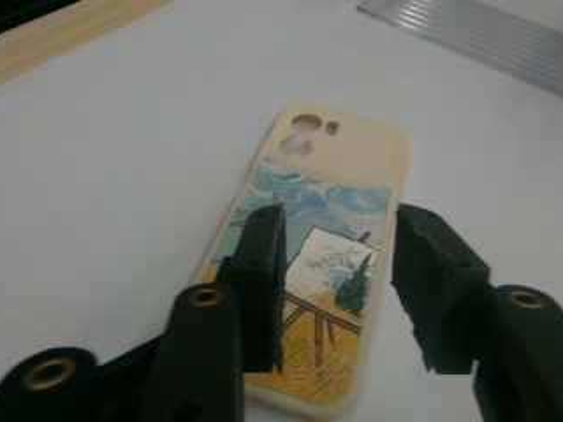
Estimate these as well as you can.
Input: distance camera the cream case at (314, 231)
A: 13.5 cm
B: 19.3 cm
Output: B
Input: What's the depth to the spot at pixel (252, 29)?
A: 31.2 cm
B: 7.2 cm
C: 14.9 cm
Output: A
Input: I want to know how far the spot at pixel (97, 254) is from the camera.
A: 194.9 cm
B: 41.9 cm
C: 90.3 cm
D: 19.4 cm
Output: D
